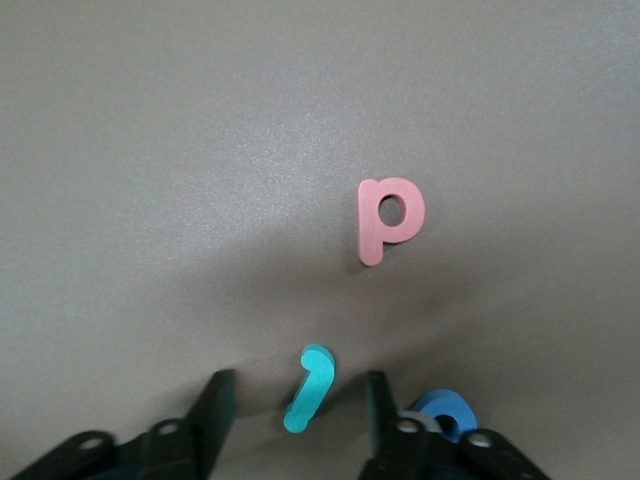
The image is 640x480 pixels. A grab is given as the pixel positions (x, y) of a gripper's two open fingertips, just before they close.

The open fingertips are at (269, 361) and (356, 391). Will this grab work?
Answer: Yes

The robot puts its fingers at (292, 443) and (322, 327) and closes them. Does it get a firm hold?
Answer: Yes

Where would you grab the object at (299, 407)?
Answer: [[267, 374], [355, 398]]

